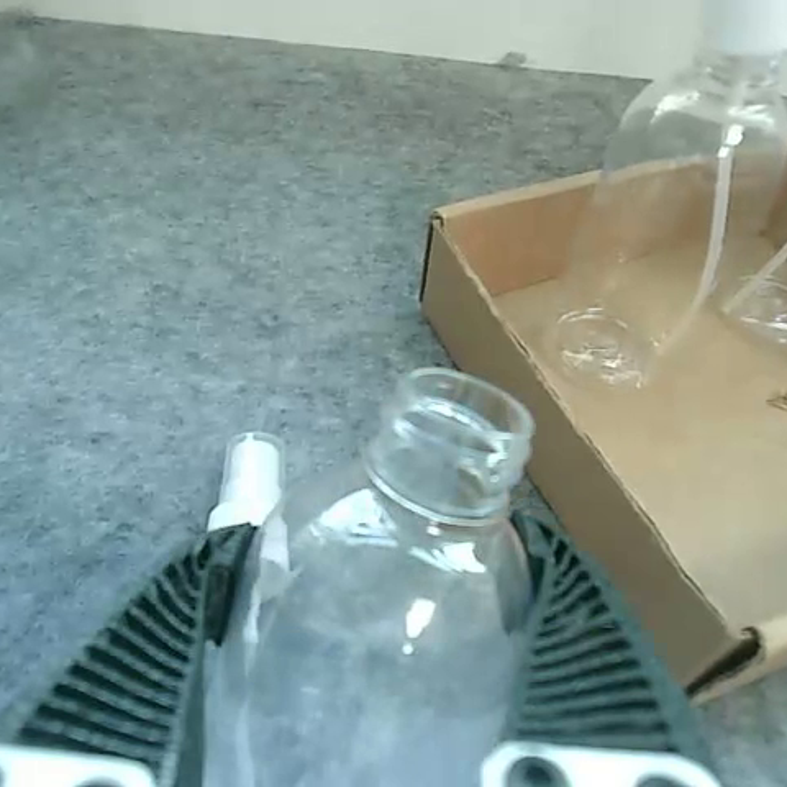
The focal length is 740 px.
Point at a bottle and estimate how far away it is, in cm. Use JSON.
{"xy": [368, 664], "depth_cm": 9.6}
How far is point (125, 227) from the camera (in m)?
0.29
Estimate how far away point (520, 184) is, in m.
0.32
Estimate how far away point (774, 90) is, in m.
0.17
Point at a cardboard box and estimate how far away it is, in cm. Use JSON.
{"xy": [704, 482], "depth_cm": 21.8}
